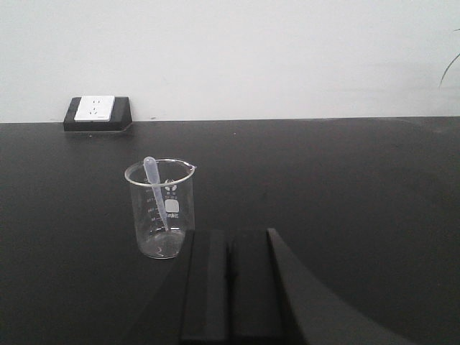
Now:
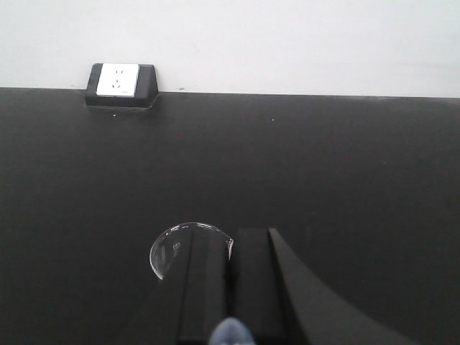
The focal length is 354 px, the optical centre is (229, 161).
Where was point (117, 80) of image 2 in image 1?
[94, 108]
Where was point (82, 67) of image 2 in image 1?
[61, 102]
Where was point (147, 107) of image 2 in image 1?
[121, 130]
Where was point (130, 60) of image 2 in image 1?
[107, 93]
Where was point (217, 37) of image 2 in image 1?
[183, 70]
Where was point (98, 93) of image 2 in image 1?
[76, 118]
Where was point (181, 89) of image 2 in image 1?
[153, 118]
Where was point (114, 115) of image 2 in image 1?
[90, 136]
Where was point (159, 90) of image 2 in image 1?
[133, 119]
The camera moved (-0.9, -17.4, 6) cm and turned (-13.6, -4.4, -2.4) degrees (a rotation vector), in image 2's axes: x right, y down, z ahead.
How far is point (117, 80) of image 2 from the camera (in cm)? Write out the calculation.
Same point in image 1: (94, 108)
Lens distortion: small
Corrected for the turn = (94, 108) rotated by (13.6, 4.4, 2.4) degrees = (121, 14)
Parallax in y = 14 - 80 = -66 px
Pixels from centre = 14 - 161 = -147 px
Depth = (focal length * move down - pixels from centre * move ahead) / parallax = (354 * (-17.4) - (-147) * 6) / (-66) = (-6159.6 - (-882)) / (-66) = -5277.6 / (-66) = 80.0 cm
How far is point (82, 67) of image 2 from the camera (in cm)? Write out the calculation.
Same point in image 1: (61, 102)
Lens distortion: small
Corrected for the turn = (61, 102) rotated by (13.6, 4.4, 2.4) degrees = (87, 7)
Parallax in y = 7 - 67 = -60 px
Pixels from centre = 7 - 161 = -154 px
Depth = (focal length * move down - pixels from centre * move ahead) / parallax = (354 * (-17.4) - (-154) * 6) / (-60) = (-6159.6 - (-924)) / (-60) = -5235.6 / (-60) = 87.3 cm
